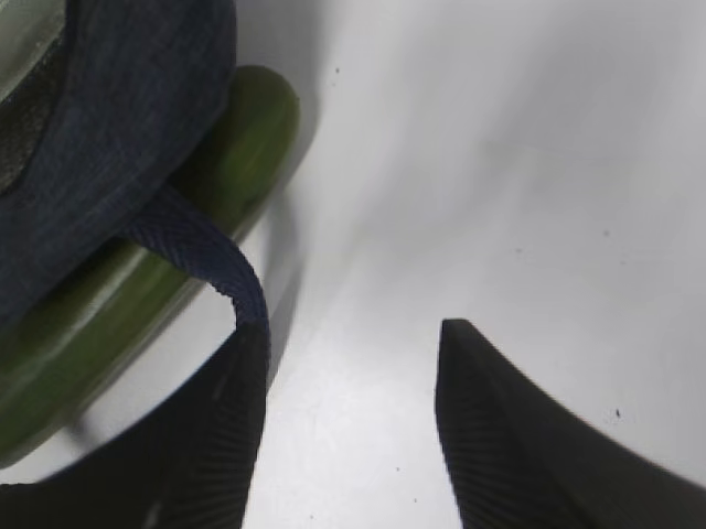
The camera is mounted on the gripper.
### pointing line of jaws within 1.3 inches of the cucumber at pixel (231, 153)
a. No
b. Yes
a

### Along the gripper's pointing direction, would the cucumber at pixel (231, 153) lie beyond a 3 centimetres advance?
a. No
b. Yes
b

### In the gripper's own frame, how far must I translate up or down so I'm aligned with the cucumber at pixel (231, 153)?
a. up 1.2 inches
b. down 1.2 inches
a

